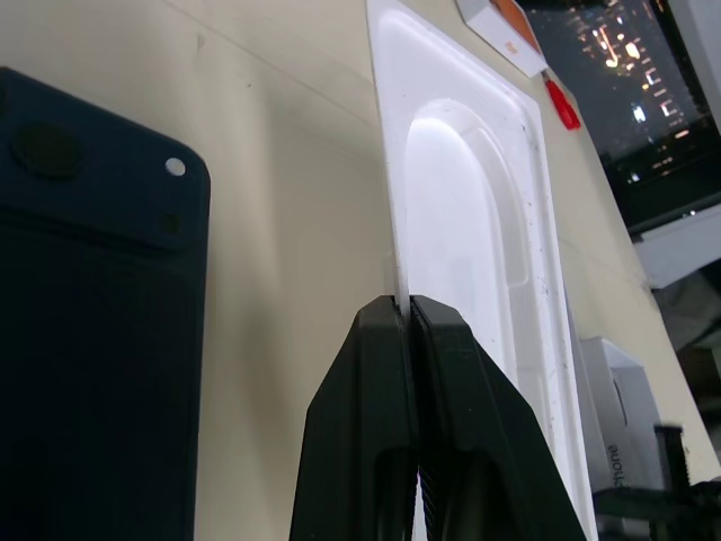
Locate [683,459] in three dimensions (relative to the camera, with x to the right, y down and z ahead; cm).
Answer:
(19.0, 11.0, 25.8)

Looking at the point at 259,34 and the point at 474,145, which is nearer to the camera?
the point at 474,145

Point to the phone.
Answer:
(91, 337)

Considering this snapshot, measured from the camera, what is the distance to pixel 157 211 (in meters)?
0.142

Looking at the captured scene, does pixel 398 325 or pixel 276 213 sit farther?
pixel 276 213

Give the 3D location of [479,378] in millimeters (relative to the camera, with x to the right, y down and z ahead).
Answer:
(18, 16, 67)

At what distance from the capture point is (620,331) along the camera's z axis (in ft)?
1.626

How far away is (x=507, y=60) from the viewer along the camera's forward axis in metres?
0.556

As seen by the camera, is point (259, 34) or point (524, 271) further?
point (259, 34)

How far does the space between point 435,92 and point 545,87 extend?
61.6 cm

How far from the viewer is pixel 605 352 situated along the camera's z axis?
33.9 cm

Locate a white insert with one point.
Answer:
(473,225)

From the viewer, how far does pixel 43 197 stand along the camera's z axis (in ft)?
0.393

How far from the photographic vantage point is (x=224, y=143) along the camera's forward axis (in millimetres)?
185

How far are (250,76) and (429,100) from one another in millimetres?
110

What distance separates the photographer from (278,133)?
210 mm

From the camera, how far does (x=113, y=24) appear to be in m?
0.168

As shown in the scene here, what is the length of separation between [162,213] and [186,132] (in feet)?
0.158

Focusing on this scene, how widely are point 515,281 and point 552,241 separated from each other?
0.96 inches
